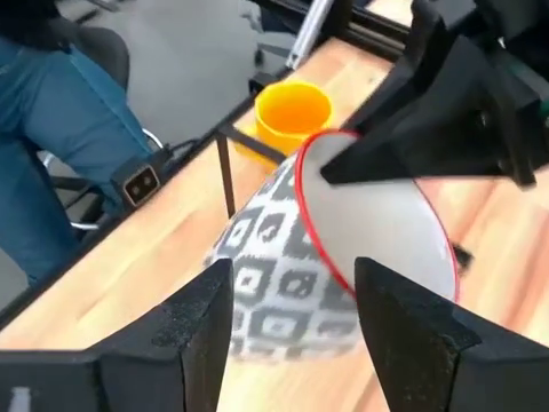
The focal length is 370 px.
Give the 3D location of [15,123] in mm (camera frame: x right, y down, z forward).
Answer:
(-502, -161, 691)

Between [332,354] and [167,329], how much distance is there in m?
0.078

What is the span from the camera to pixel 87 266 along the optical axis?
16.41 inches

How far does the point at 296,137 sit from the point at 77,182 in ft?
3.977

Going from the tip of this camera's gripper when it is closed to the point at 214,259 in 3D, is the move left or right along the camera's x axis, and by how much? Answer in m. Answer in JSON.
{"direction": "left", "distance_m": 0.030}

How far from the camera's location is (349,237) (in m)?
0.154

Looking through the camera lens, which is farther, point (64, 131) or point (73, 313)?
point (64, 131)

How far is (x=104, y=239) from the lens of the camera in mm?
434

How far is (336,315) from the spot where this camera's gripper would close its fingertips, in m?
0.019

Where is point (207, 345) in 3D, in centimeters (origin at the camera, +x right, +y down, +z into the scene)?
(-1.3, 2.8, 7.3)

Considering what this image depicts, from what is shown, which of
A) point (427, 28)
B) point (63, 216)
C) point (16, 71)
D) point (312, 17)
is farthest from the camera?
point (63, 216)

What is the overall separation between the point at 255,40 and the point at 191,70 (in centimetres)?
35.7

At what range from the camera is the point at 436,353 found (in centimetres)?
6.6

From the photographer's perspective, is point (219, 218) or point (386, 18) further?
point (386, 18)

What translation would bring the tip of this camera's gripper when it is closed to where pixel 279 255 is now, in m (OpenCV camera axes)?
(-0.005, -0.003, 0.006)

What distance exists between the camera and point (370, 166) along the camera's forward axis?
153 mm

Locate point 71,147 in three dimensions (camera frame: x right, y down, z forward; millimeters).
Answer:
(-404, -117, 715)

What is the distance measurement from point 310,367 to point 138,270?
21.8cm

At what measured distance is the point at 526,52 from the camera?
130mm

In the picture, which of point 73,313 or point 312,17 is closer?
point 73,313

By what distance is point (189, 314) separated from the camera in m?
0.070

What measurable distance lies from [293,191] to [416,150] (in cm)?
5.9

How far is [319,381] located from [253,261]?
23.9 centimetres

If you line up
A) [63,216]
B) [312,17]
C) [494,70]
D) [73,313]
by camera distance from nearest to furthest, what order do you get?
[494,70] → [73,313] → [312,17] → [63,216]

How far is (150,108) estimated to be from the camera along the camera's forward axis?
155.9cm

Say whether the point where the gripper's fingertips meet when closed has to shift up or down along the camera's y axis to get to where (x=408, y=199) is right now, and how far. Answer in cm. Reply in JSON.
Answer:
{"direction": "up", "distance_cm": 2.2}

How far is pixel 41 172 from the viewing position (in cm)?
79.0
